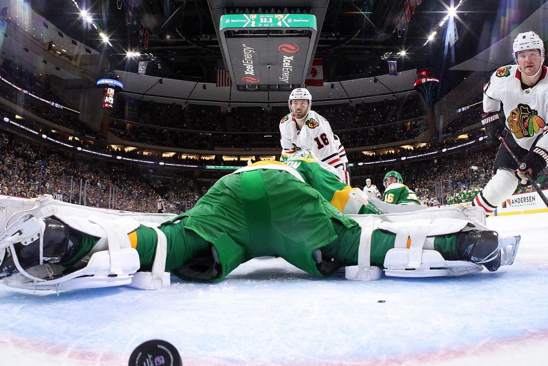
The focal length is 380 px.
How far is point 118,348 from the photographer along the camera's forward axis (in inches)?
32.1

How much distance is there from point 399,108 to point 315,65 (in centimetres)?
958

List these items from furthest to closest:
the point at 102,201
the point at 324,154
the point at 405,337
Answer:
the point at 102,201 → the point at 324,154 → the point at 405,337

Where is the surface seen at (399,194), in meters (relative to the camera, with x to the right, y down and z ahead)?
(1.70, 0.15, 4.97)

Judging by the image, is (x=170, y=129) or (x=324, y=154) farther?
(x=170, y=129)

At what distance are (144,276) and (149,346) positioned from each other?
97cm

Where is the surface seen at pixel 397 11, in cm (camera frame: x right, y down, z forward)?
(534, -732, 1594)

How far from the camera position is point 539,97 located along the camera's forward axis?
3.04 m

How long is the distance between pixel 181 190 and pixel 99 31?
39.8 ft

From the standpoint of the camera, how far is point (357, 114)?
91.2 ft

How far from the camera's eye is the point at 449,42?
1856cm

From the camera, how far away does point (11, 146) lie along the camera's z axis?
19.1 meters

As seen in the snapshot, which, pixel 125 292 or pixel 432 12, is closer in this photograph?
pixel 125 292

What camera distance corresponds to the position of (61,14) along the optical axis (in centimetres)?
1832

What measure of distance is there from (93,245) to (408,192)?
4.48m

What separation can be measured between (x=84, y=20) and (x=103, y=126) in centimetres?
820

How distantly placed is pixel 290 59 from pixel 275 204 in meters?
8.96

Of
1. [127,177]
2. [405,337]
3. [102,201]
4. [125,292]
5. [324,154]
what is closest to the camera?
[405,337]

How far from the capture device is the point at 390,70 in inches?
792

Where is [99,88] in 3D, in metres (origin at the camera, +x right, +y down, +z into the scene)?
(-10.73, -5.79, 24.04)

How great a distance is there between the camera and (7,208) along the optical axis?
1344mm

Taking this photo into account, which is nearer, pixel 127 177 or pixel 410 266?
pixel 410 266

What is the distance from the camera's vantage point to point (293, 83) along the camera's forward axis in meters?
11.5
